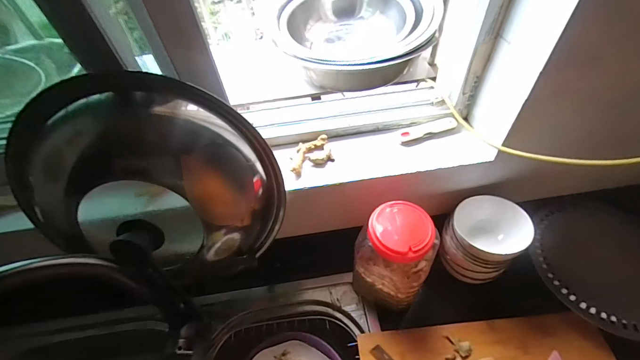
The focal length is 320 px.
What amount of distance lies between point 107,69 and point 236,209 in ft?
0.821

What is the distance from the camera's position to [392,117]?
55.4cm

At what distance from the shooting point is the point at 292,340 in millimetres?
594

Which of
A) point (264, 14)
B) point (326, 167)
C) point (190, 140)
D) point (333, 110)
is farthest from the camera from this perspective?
point (264, 14)

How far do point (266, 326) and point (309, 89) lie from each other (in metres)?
0.495

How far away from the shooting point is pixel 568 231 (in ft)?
1.931

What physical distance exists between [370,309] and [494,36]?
481mm

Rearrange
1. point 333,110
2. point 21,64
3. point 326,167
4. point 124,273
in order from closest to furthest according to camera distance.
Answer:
point 124,273
point 326,167
point 333,110
point 21,64

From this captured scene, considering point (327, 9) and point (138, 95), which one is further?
point (327, 9)

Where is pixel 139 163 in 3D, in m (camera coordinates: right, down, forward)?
(-0.257, -0.023, 0.449)

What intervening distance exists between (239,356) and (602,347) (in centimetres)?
60.1

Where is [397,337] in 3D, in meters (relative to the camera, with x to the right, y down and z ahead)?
(0.132, 0.266, 0.535)

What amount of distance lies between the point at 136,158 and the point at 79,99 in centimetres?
9.7

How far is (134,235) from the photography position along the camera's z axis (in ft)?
1.254

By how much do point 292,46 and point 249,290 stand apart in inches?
20.07

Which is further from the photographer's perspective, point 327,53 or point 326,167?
point 327,53

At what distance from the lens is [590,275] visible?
56.1 cm

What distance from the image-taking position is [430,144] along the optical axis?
0.515 metres

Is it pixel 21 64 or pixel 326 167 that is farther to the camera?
pixel 21 64

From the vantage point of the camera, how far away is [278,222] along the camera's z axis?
0.515 meters

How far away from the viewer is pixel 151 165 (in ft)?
1.489

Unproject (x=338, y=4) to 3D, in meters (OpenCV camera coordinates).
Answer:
(0.040, -0.390, 0.704)

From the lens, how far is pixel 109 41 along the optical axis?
38.3 centimetres
